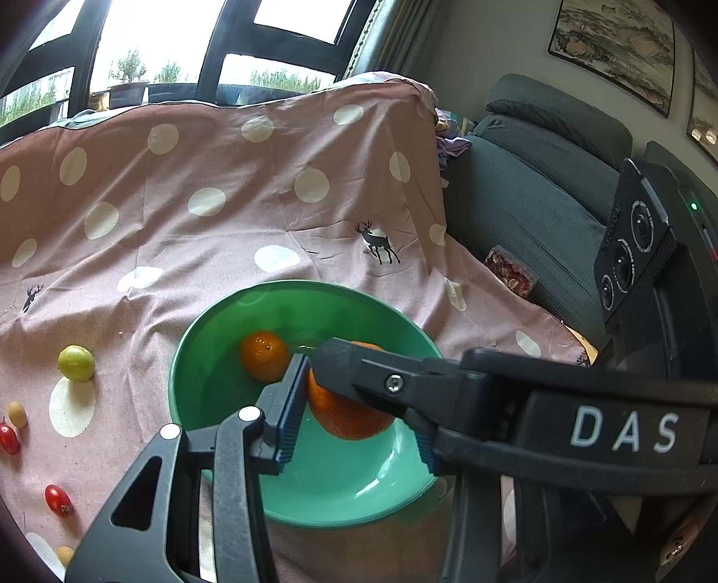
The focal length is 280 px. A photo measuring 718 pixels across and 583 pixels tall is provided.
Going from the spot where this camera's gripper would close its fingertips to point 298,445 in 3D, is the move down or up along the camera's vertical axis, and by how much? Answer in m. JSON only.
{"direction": "down", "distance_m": 0.090}

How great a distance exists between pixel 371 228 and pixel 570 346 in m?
0.482

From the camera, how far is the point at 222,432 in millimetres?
67

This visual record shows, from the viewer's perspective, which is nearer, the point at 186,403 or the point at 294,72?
the point at 186,403

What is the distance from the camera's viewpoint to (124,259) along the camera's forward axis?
0.276m

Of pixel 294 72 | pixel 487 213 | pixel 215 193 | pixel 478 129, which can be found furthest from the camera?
pixel 294 72

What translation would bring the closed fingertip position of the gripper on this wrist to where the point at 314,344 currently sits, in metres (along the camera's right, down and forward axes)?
(-0.046, 0.017, 0.146)

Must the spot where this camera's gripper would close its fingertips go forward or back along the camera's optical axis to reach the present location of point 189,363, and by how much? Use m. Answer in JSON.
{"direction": "forward", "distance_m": 0.033}

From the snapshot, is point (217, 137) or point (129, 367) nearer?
point (129, 367)

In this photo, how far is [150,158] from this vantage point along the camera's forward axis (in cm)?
34.1

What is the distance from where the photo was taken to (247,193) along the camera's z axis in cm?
44.2

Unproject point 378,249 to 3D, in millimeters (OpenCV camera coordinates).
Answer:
(32, -80, 487)

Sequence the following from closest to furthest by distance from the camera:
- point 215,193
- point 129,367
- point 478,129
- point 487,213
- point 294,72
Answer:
point 129,367 → point 215,193 → point 487,213 → point 478,129 → point 294,72

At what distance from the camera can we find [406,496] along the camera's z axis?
127 mm

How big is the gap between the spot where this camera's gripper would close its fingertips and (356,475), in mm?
125

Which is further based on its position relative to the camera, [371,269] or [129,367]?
[371,269]

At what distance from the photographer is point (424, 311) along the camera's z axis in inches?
15.88

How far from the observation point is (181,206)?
1.216 ft

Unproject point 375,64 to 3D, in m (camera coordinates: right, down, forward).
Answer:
(0.062, -0.947, 0.843)

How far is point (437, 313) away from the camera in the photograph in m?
0.395

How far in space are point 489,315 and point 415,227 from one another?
23.4 cm

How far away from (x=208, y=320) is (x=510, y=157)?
0.842 meters

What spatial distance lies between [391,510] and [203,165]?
552 millimetres

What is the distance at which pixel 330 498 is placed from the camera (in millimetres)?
165

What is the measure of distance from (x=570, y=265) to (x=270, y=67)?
4.473 ft

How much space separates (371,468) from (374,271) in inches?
12.09

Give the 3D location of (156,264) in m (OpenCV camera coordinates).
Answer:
(-0.277, -0.040, 0.299)
